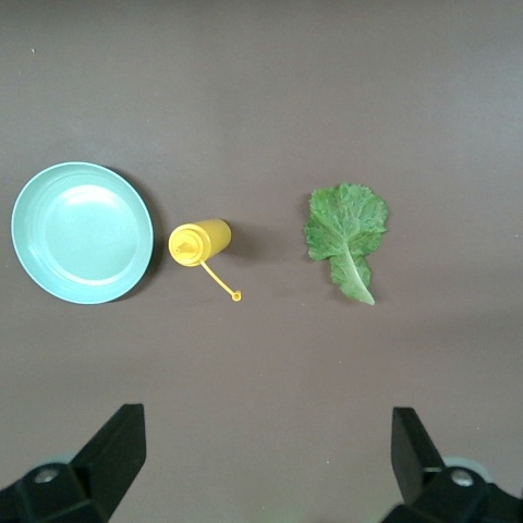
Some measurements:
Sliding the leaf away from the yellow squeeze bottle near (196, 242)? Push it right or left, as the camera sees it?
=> right
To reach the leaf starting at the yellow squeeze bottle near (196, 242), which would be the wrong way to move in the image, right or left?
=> left
